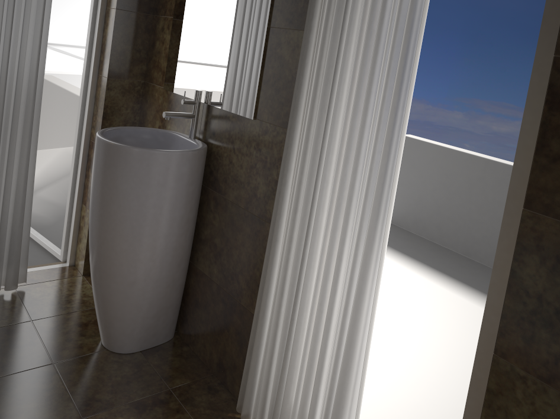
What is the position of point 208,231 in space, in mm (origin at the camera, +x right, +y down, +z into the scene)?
(-308, 88, 2260)

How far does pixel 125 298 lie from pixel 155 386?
35 cm

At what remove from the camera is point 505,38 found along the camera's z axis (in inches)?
547

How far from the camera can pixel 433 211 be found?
438 cm

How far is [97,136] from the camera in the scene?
2.01 meters

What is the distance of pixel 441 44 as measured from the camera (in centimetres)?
1444

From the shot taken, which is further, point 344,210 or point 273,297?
point 273,297

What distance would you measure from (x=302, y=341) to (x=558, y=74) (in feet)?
3.73

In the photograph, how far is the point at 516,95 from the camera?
14.2 meters

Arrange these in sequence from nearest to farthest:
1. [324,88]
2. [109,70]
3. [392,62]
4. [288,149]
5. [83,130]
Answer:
[392,62]
[324,88]
[288,149]
[109,70]
[83,130]

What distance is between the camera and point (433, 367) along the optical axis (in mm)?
2655

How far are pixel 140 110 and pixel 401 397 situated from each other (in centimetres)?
185

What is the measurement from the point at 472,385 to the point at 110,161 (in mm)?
1401

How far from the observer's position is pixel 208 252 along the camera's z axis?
89.1 inches

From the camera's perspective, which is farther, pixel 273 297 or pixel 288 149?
pixel 273 297

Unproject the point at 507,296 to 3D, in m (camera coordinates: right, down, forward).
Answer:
(0.53, 0.20, 1.27)

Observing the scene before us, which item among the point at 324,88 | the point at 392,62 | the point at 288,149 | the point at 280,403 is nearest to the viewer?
the point at 392,62

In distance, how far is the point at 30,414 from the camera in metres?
1.92

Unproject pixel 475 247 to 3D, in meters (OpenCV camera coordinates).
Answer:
(1.52, 0.28, 4.13)

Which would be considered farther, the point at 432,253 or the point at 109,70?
the point at 432,253

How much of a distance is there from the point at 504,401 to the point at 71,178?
233 cm

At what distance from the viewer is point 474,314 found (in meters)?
3.26

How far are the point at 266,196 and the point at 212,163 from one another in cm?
39
